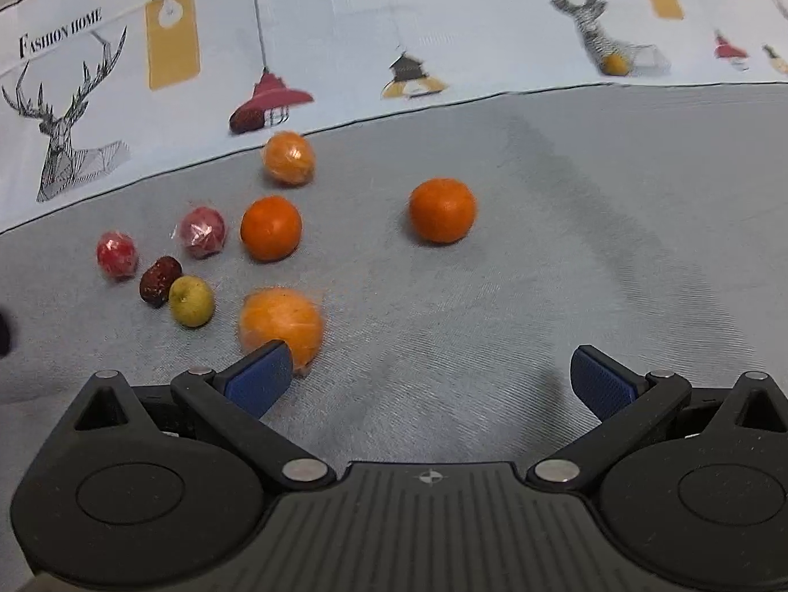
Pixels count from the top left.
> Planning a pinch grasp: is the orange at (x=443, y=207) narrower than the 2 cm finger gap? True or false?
False.
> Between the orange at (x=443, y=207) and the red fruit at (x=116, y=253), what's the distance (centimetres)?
20.9 cm.
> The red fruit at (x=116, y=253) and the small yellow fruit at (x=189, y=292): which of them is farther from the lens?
The red fruit.
